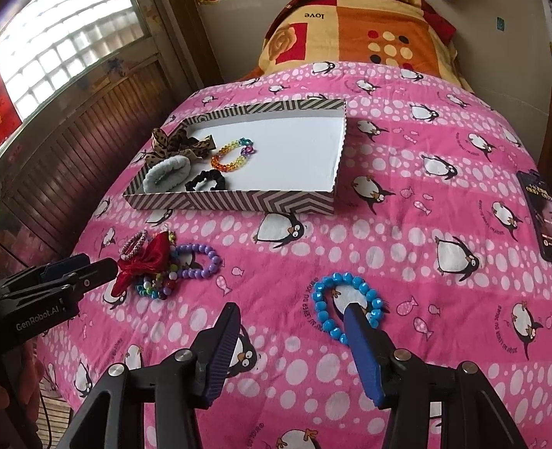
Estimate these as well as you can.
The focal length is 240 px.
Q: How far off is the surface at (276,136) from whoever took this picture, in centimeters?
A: 37.1 centimeters
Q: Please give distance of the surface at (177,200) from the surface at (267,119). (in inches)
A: 9.0 inches
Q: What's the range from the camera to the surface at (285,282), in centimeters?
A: 21.7 centimeters
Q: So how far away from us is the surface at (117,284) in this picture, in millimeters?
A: 238 millimeters
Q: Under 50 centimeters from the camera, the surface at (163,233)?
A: yep
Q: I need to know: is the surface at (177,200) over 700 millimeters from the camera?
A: nope
